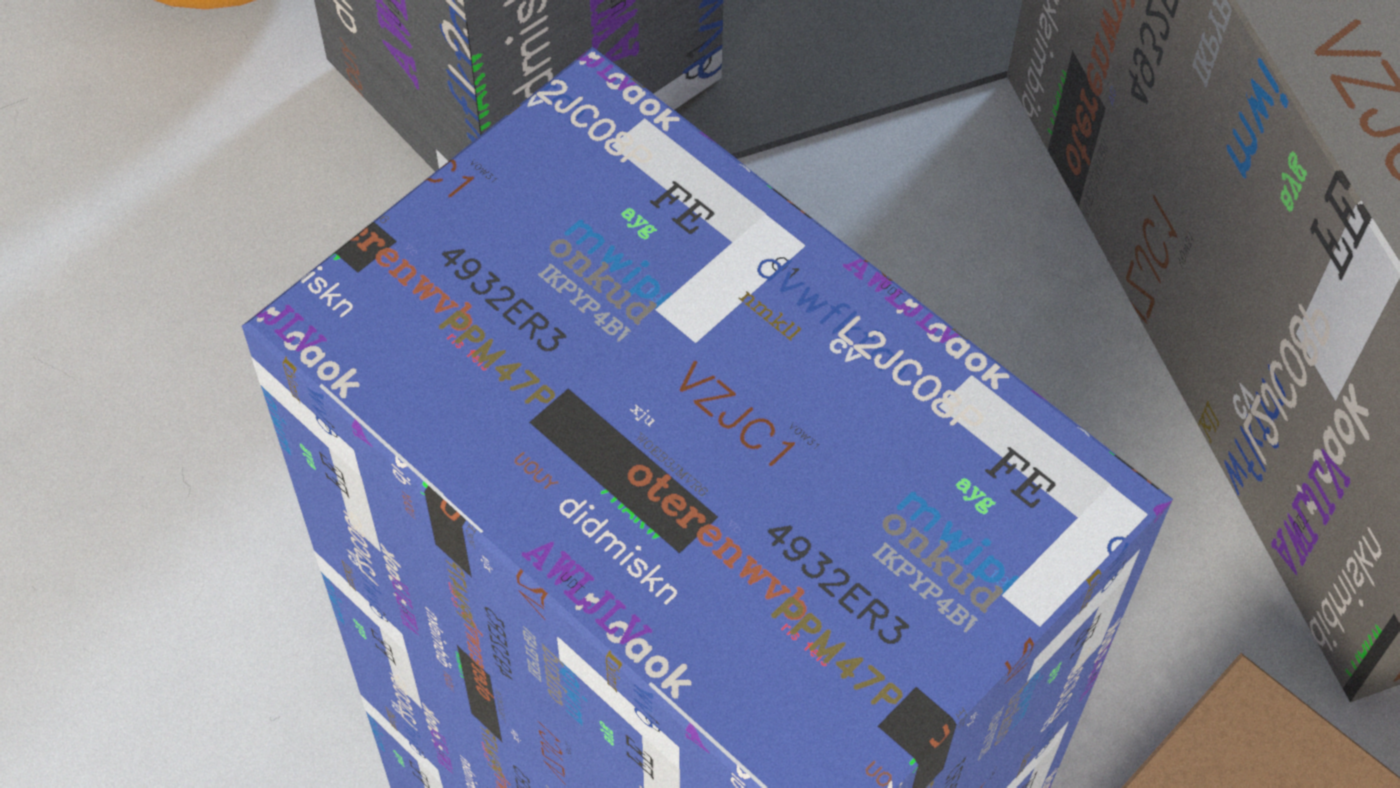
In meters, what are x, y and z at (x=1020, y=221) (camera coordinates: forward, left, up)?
(0.512, -0.074, 0.040)

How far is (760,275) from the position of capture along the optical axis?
291 millimetres

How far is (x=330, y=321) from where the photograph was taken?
28.7 cm

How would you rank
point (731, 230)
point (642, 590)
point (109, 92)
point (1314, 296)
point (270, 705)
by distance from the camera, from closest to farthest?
point (642, 590) < point (731, 230) < point (1314, 296) < point (270, 705) < point (109, 92)

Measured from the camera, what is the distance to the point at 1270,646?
459mm

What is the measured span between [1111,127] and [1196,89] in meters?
0.05

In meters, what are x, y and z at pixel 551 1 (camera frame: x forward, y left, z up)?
(0.456, 0.031, 0.081)

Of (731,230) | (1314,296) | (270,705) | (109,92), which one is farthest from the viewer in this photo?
(109,92)

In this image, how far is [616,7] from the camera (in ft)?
1.56

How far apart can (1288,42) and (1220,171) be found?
0.123 ft

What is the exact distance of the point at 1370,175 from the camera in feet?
1.28

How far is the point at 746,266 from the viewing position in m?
0.29

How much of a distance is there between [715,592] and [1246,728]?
180 mm

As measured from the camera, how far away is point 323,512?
1.061ft

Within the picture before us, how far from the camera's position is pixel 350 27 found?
50.1 centimetres

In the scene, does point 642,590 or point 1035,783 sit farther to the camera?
point 1035,783

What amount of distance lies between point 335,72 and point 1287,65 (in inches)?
9.24

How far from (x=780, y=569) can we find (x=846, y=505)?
0.01 m

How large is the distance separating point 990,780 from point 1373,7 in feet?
0.59

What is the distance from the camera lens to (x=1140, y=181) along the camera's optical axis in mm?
475

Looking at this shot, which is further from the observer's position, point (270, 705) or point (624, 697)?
point (270, 705)

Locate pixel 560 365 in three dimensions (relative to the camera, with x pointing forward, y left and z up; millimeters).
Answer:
(284, 18, 4)

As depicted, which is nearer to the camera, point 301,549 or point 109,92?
point 301,549
